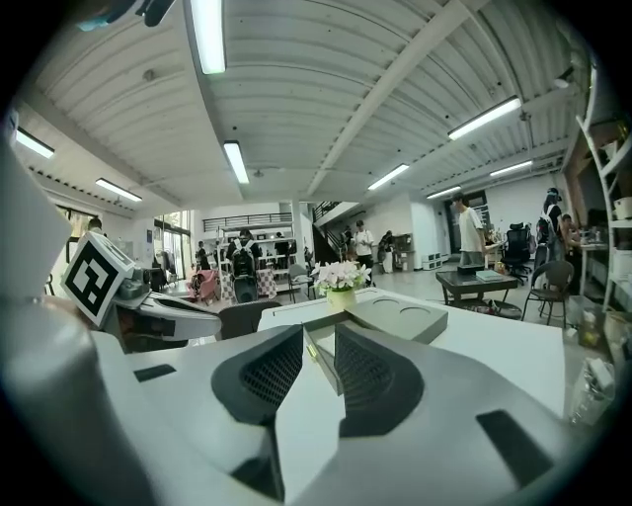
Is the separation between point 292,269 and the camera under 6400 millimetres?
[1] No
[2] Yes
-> 2
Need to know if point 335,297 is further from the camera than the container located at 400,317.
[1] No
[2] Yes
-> 2
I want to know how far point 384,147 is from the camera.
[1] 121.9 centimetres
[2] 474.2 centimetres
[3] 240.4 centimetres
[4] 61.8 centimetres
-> 3
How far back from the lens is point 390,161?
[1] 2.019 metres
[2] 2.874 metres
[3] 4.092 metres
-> 2
